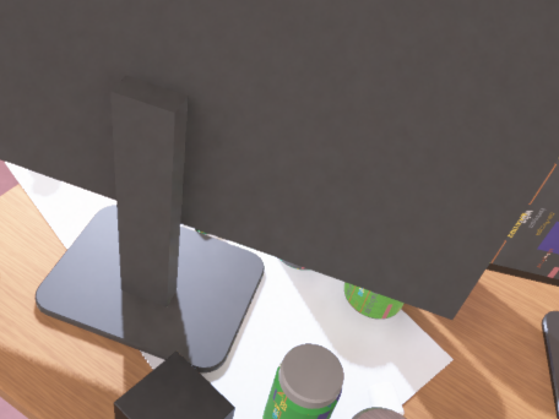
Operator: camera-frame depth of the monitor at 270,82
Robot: ~45.3 centimetres
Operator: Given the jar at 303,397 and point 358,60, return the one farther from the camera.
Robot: The jar at 303,397
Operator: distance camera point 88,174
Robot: ~59.2 centimetres
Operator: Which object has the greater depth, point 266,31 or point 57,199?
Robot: Point 57,199
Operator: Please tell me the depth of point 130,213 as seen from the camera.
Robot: ~57.0 centimetres
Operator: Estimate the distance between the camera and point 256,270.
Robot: ~71.5 centimetres
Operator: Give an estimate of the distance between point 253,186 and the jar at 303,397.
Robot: ~18.5 centimetres
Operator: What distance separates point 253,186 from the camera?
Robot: ~53.3 centimetres
